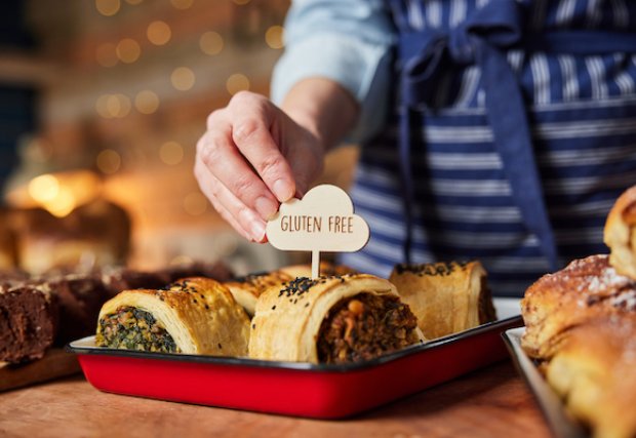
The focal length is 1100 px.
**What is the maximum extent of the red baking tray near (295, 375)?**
It's about 10.9 inches long.

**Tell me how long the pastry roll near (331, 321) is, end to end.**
Approximately 4.2 inches.

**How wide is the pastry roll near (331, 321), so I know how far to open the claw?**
Maybe 2.2 inches.

